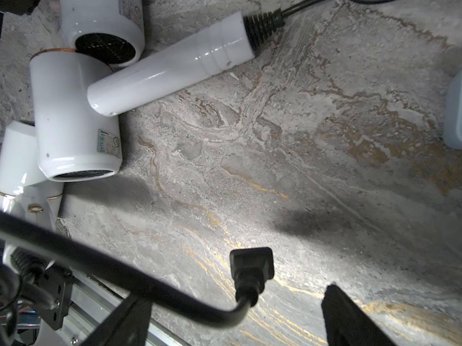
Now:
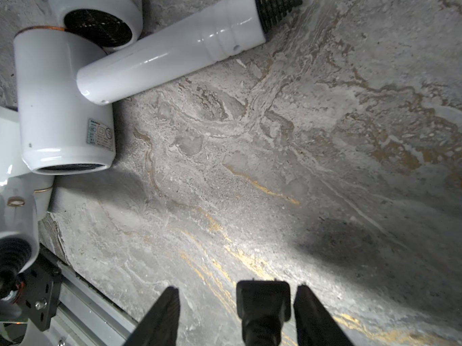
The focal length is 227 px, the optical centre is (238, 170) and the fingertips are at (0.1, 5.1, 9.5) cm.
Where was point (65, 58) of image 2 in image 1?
[77, 76]
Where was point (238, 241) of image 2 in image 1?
[236, 234]
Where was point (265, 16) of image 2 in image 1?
[253, 36]
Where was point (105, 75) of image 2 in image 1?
[113, 90]
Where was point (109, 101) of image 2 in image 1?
[116, 113]
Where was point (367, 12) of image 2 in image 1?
[340, 31]
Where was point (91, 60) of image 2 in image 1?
[100, 77]
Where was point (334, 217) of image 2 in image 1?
[318, 208]
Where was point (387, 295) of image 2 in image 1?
[366, 272]
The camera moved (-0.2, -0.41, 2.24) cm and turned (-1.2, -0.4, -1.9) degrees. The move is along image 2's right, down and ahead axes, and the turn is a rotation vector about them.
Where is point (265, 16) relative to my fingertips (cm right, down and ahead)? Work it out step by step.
In image 1: (253, 36)
Lens distortion: small
Without the rotation = (253, 36) rotated by (1.2, 0.4, 1.9) degrees = (259, 30)
Shift in y = 30 - 16 = 14 px
Pixels from centre = 30 - 170 = -140 px
Depth = (focal length * move down - pixels from centre * move ahead) / shift = (227 * (-0.41) - (-140) * 2.24) / 14 = (-93.07 - (-313.6)) / 14 = 220.53 / 14 = 15.8 cm
Right of the camera: about 1.9 cm
Down from the camera: about -10.1 cm
From the fingertips = (right, down, depth) - fingertips = (1.9, -10.1, 15.8) - (0.1, 5.1, 9.5) = (1.8, -15.2, 6.3) cm
Between the fingers? no
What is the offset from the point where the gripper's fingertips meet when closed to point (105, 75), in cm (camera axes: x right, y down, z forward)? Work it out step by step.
In image 1: (113, 90)
Lens distortion: small
Without the rotation = (113, 90) rotated by (1.2, 0.4, 1.9) degrees = (117, 81)
Shift in x = 117 - 105 = 12 px
Pixels from centre = 117 - 238 = -121 px
Depth = (focal length * move right - pixels from centre * move ahead) / shift = (227 * (-0.2) - (-121) * 2.24) / 12 = (-45.4 - (-271.04)) / 12 = 225.64 / 12 = 18.8 cm
Right of the camera: about -11.0 cm
Down from the camera: about -7.3 cm
From the fingertips = (right, down, depth) - fingertips = (-11.0, -7.3, 18.8) - (0.1, 5.1, 9.5) = (-11.1, -12.4, 9.3) cm
Between the fingers? no
